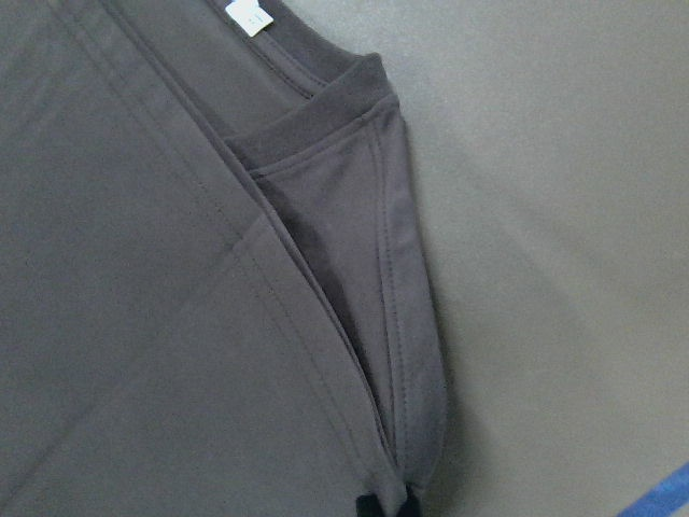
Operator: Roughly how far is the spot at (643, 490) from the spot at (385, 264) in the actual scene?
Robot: 12.0 cm.
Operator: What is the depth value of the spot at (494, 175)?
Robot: 19.1 cm.
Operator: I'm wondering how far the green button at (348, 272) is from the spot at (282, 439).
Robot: No green button in view.
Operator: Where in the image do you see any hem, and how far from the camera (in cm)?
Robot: (360, 439), 17.7 cm
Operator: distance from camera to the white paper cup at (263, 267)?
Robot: No white paper cup visible.
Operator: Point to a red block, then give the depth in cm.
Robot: Not in frame.
